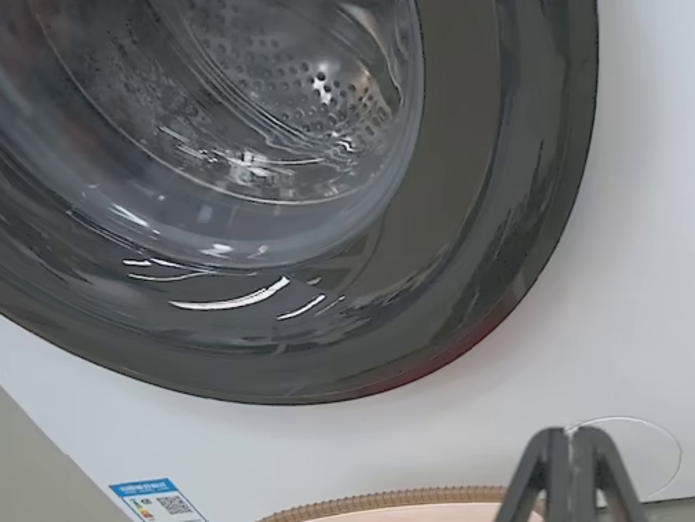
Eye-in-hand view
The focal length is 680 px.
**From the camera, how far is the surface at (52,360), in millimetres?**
About 662 mm

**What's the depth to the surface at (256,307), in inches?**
About 21.4 in

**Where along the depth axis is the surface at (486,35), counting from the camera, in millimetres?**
About 376 mm

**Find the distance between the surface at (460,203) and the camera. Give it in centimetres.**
About 43.2 cm

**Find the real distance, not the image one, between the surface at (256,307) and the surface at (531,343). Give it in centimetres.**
About 20.6 cm

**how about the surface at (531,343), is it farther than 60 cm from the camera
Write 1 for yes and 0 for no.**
0

